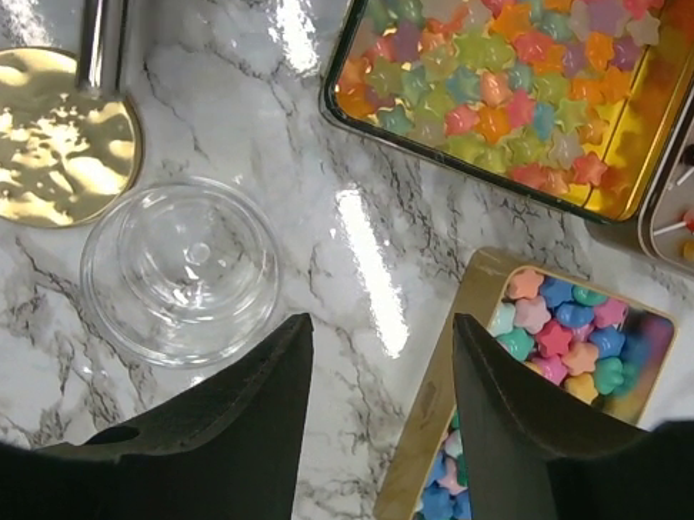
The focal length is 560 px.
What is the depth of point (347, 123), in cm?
25.3
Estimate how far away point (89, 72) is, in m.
0.248
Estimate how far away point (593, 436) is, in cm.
7.1
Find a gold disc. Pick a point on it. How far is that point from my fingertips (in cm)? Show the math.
Where the fingertips would meet: pixel (380, 327), depth ≈ 14.9 cm
Gold disc: pixel (36, 137), depth ≈ 25.7 cm
Forward = object depth - fingertip depth = 25.7 - 14.9 = 10.8 cm
Right of the fingertips ≈ -16.4 cm
Down from the fingertips ≈ -7.3 cm
Total distance = sqrt(forward^2 + right^2 + down^2) = sqrt(10.8^2 + (-16.4)^2 + (-7.3)^2) = 20.9 cm
